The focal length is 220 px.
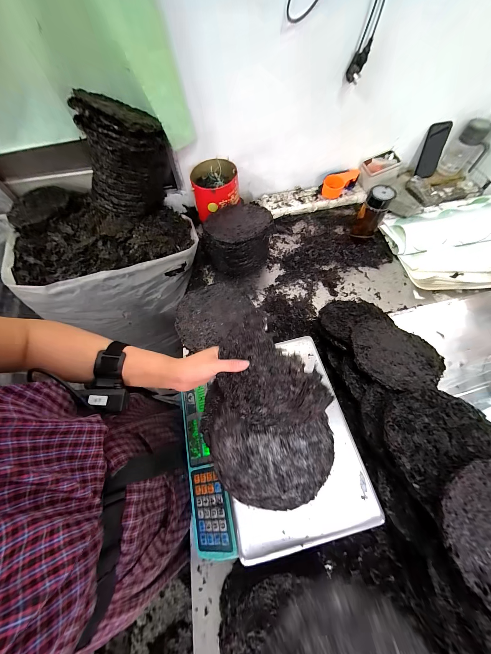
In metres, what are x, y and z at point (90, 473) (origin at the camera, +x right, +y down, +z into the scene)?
(-0.173, 0.164, 0.247)

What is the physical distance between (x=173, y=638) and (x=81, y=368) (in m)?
1.376

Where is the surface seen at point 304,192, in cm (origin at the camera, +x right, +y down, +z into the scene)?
(24.5, -55.9, 91.6)

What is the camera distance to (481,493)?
0.325 metres

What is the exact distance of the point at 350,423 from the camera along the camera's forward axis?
0.514 metres

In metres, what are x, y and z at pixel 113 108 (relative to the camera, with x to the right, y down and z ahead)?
(-0.324, -0.536, 0.541)

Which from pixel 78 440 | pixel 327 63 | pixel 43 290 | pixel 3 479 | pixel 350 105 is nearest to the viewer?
pixel 3 479

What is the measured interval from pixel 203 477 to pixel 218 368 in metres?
0.233

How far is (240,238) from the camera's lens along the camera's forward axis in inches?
24.40

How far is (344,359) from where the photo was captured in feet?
1.840

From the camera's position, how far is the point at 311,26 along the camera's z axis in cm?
56.8

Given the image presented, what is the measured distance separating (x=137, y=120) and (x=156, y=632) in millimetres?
1845

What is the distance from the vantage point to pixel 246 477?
35.6cm

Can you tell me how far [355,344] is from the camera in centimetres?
54.0

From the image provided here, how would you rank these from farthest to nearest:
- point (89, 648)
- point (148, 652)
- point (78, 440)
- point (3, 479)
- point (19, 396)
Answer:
point (148, 652) > point (89, 648) > point (78, 440) > point (19, 396) > point (3, 479)

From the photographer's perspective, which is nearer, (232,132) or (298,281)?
(298,281)

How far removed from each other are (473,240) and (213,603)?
124.6cm

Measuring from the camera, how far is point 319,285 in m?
0.747

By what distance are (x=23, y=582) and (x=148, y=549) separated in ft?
0.687

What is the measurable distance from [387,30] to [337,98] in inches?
6.30

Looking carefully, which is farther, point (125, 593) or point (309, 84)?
point (309, 84)

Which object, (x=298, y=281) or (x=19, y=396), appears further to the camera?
(x=298, y=281)

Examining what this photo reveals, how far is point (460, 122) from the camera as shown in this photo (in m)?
0.812
